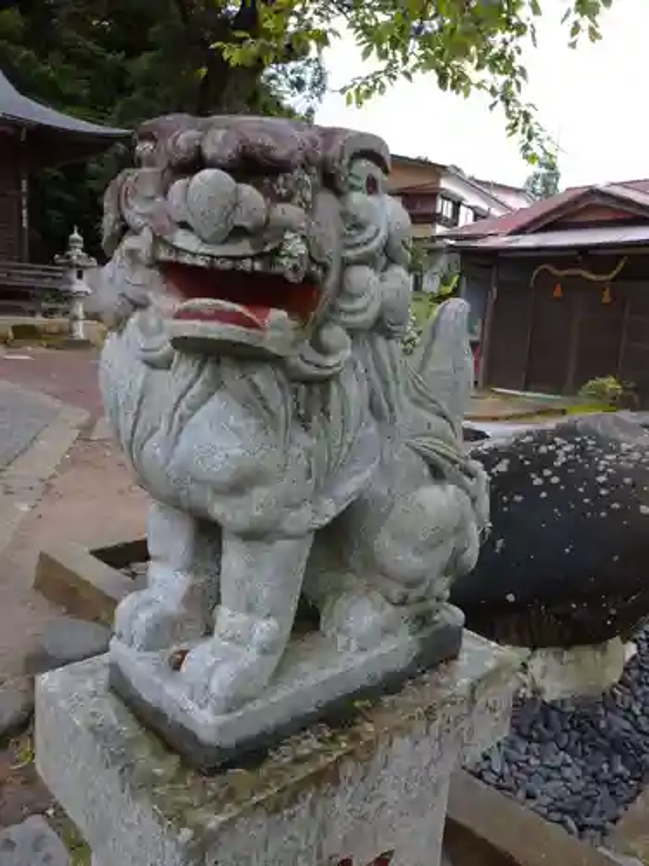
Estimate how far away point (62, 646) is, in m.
2.18
